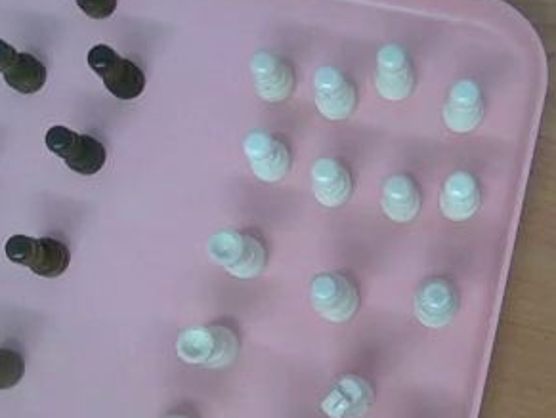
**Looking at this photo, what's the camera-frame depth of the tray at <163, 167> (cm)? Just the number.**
31.7

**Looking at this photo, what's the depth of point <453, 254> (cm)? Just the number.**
28.5

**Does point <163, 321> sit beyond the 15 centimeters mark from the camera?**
Yes.

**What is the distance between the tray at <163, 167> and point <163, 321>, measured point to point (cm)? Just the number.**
6.3

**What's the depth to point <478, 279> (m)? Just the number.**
0.281

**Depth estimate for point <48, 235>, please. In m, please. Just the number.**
0.319

